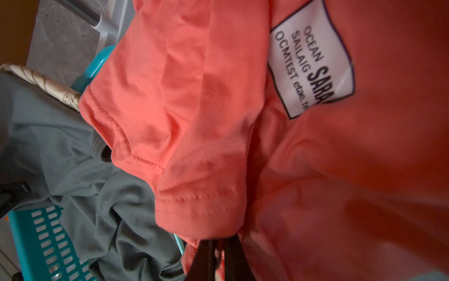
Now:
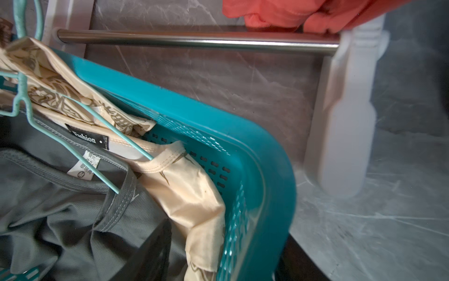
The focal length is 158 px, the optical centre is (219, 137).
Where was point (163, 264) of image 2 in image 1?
on the gripper
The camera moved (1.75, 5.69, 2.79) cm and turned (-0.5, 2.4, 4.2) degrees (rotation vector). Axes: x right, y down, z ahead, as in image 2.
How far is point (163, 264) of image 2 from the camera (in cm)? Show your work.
Same point in image 1: it moves with the camera, so can't triangulate
Depth by eye ≈ 8.3 cm
